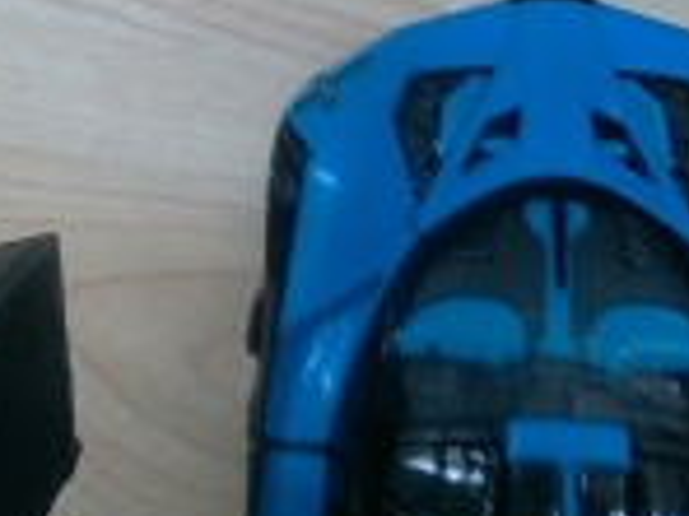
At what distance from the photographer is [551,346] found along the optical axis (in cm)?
9.6

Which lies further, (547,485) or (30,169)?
(30,169)

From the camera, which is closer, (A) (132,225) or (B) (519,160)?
(B) (519,160)

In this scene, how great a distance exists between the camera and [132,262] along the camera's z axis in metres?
0.142

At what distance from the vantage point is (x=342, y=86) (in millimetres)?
122

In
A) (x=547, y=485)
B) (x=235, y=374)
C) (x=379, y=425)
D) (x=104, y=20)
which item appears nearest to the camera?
(x=547, y=485)

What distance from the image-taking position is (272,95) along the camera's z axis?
14.9 centimetres

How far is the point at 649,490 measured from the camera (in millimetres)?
82

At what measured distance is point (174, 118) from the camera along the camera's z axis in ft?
0.491

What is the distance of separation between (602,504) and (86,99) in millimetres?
102

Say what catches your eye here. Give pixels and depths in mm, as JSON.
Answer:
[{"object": "blue toy car", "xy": [565, 392], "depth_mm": 86}]

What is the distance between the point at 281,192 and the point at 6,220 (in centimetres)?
5.1

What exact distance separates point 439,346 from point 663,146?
3.5cm

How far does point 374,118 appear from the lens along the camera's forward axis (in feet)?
0.390

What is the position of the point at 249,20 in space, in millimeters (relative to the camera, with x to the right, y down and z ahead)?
(-14, -36, 154)

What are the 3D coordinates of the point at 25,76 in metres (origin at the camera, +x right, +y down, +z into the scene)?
(-0.048, -0.028, 0.154)

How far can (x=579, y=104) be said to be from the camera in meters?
0.117
